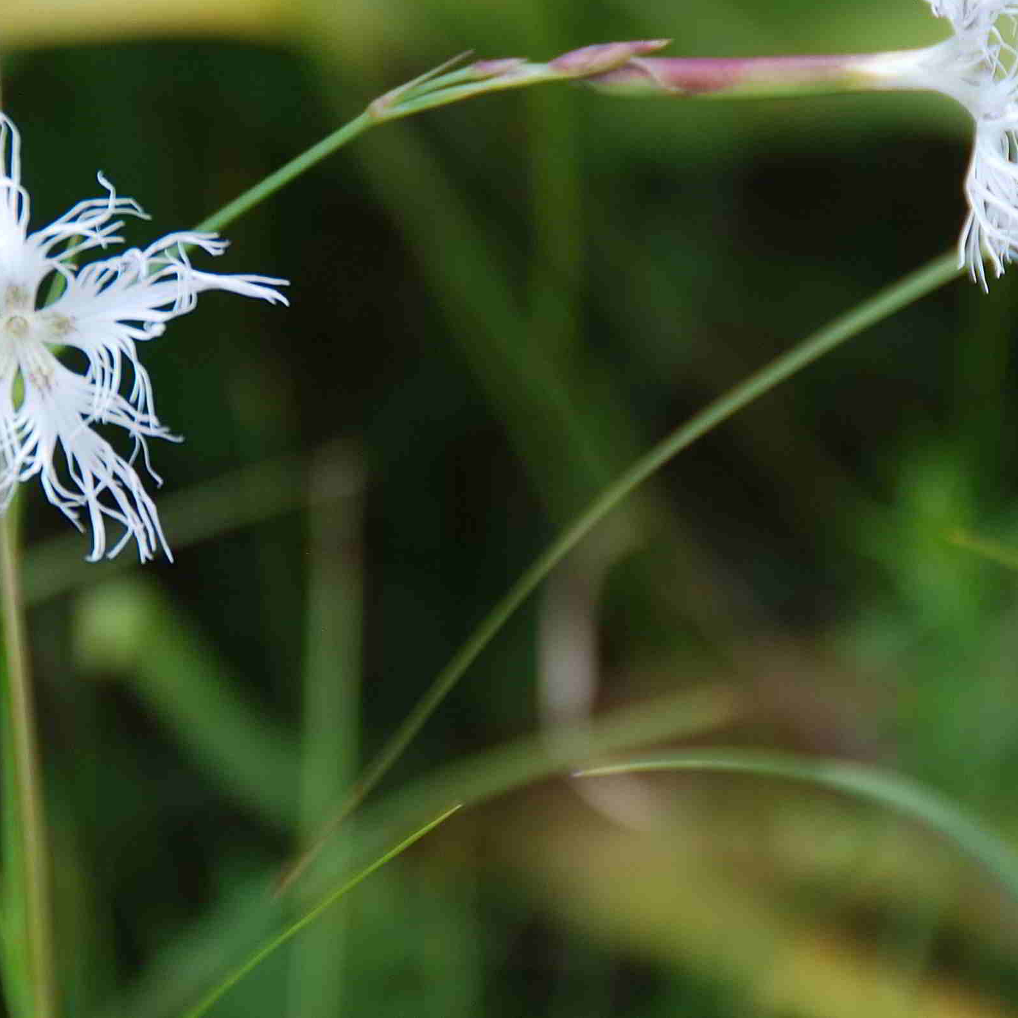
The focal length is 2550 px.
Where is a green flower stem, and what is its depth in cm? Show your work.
Pixel: (431, 96)
Edges: (198, 226), (665, 40)
Span in the image = sqrt((665 - 198)^2 + (226 - 40)^2) = 503 px
Real span ≈ 3.3 cm
Distance from the camera = focal length * real span / span in the image = 2550 * 3.3 / 503 = 16.7 cm
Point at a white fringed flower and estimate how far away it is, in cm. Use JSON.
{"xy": [18, 346], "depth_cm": 16.8}
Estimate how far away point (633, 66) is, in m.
0.178
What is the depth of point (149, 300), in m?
0.170
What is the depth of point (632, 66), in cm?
17.8
